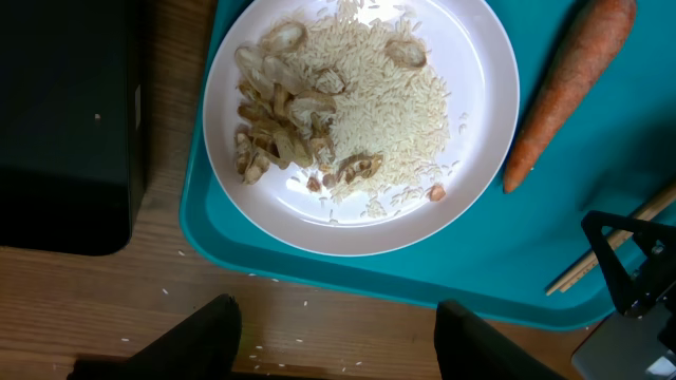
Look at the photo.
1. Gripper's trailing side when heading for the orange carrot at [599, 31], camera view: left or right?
left
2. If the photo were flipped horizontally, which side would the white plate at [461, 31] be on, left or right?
left
